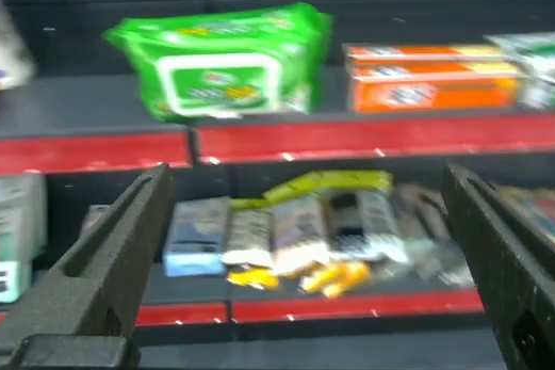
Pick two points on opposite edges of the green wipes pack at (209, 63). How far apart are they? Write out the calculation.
Physical size ≈ 19.2 cm
Endpoints: (135, 68), (323, 56)
Size in pixels = √((323 - 135)² + (68 - 56)²) = 188 px
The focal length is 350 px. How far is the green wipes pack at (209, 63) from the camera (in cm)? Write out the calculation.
Depth = focal length · physical size / size in pixels = 350 · 19.2 / 188 = 35.7 cm
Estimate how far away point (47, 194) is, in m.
0.842
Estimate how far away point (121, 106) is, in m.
0.437
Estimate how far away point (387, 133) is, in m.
0.402
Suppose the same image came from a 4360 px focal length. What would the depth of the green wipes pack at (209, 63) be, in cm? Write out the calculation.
Depth = focal length · physical size / size in pixels = 4360 · 19.2 / 188 = 445.3 cm
